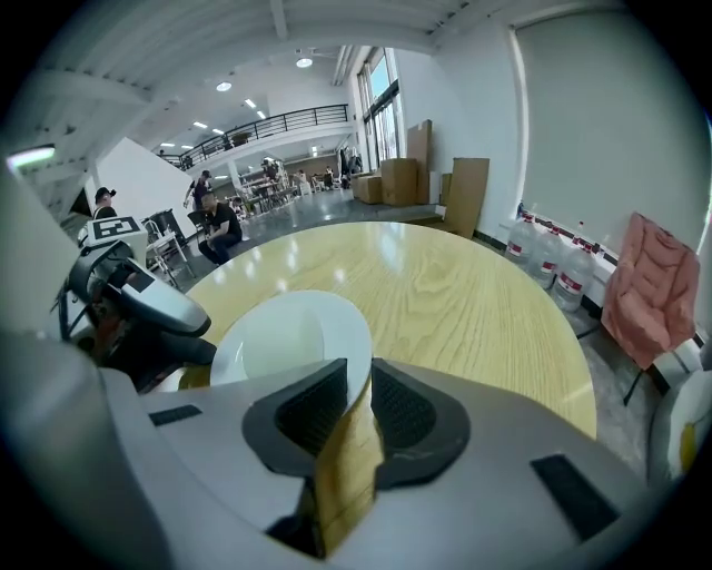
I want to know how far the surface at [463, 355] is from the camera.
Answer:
119 mm
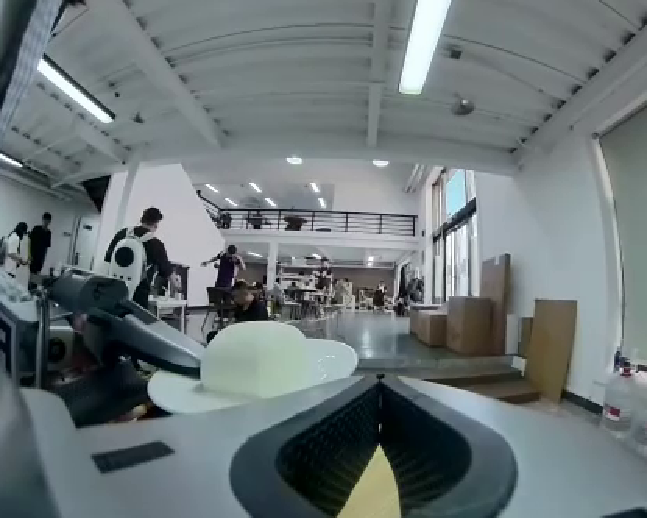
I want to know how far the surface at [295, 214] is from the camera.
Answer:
5395 mm
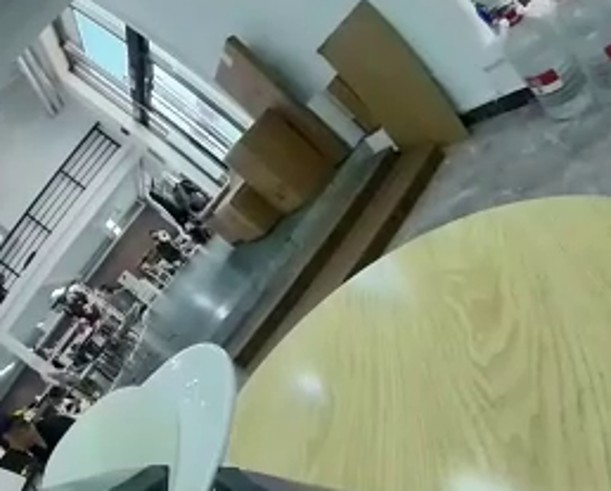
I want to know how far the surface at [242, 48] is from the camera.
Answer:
2579 mm
